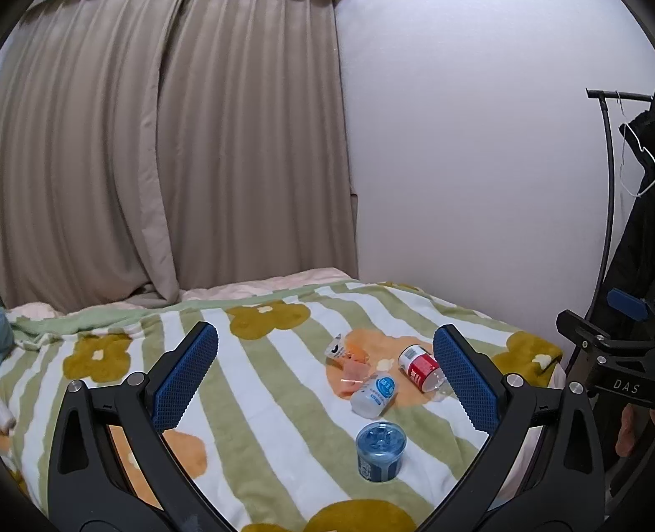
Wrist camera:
(1) Taking depth into account, what's the distance between the white bottle at <375, 391> and the spot at pixel <220, 143>? It may not be in the frame, in which case answer 'missing'.
Solution: 1.122 m.
(2) 2 m: is the spot at pixel <465, 178> farther than that from the camera? Answer yes or no.
Solution: No.
(3) how much further back is the spot at pixel <415, 383> compared to the blue cup at <380, 450>
It may not be in the frame, in which case answer 'missing'.
Solution: 0.183 m.
(4) Could you estimate how far the red-labelled bottle is from the camera? It may not be in the frame, in which case answer 'missing'.
Solution: 0.441 m.
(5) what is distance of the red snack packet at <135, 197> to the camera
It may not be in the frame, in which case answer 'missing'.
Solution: missing
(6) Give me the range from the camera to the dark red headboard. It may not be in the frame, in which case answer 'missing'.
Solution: missing
